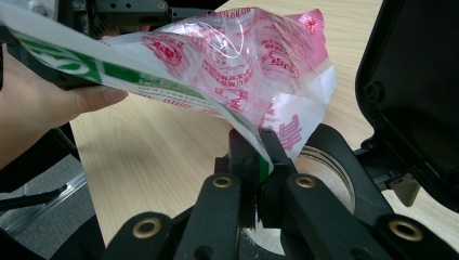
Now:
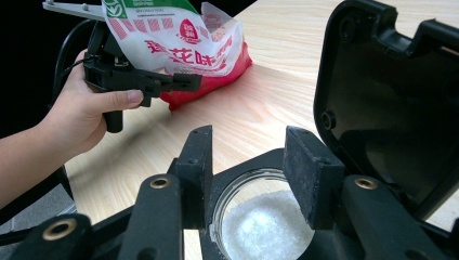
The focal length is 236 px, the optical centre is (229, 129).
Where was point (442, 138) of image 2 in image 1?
on the gripper
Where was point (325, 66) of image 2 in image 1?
[381, 26]
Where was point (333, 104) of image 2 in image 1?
[384, 73]
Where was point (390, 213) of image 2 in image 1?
on the gripper
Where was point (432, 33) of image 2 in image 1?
on the gripper
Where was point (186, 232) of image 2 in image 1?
hidden
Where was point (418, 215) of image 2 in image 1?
on the gripper
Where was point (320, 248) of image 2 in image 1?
on the gripper
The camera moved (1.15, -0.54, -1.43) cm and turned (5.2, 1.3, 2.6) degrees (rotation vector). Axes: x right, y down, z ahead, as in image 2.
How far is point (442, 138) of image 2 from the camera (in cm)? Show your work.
Same point in image 1: it moves with the camera, so can't triangulate
Depth by eye ≈ 7.0 cm
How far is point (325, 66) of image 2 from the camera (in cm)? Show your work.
Same point in image 1: (381, 26)
Lens distortion: small
Without the rotation = (381, 26) rotated by (-5.2, -1.3, -2.6) degrees = (364, 46)
Parallax in x = 364 − 325 = 39 px
Pixels from centre = 364 − 229 = 135 px
Depth = (focal length × move right − pixels from centre × move ahead) ÷ parallax = (236 × 1.15 − 135 × (-1.43)) ÷ 39 = (271.4 − (-193.05)) ÷ 39 = 464.45 ÷ 39 = 11.9 cm
